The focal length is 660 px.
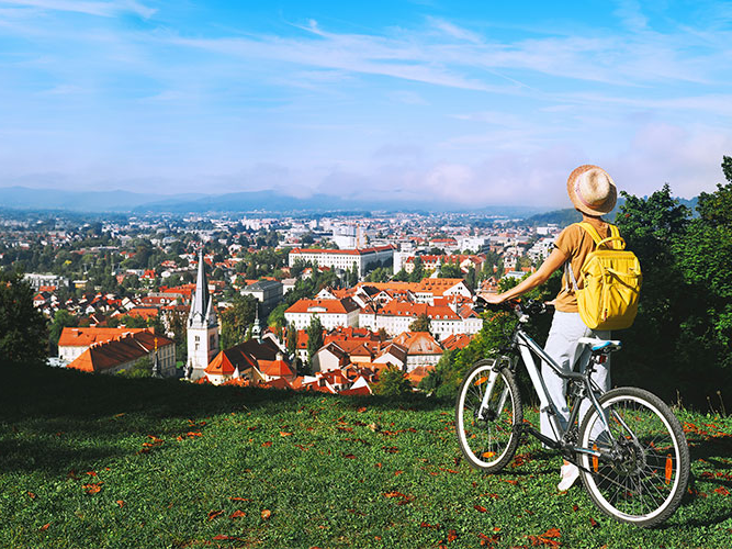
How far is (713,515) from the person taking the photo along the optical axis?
146 inches

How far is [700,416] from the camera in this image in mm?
6665

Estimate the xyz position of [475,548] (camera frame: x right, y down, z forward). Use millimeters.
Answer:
(571, 1424, 3401)

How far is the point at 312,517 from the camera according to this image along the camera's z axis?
12.4 feet

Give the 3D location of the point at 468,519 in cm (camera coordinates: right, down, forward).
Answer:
(58, 140, 373)

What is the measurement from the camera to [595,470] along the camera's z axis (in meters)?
3.79

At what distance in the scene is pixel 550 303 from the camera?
4.26 m

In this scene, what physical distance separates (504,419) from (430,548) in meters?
1.32

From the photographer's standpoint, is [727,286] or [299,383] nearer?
[727,286]

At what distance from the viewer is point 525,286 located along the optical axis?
162 inches

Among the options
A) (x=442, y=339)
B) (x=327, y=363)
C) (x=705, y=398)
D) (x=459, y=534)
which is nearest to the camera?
(x=459, y=534)

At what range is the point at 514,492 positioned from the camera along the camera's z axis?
13.5 ft

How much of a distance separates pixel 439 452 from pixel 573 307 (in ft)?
5.47

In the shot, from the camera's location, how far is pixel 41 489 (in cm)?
427

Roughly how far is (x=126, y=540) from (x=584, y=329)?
9.39 feet

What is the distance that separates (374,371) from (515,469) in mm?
38556

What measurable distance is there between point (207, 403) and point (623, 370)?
1105 centimetres

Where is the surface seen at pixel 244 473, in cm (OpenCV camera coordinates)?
(-83, 136, 452)

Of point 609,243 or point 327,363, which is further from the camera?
point 327,363

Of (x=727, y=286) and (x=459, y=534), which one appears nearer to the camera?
(x=459, y=534)

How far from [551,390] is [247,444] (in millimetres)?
2486

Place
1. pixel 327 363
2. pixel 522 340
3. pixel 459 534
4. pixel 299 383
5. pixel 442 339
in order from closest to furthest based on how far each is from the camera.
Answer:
pixel 459 534, pixel 522 340, pixel 299 383, pixel 327 363, pixel 442 339

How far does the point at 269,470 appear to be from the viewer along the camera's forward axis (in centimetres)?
459
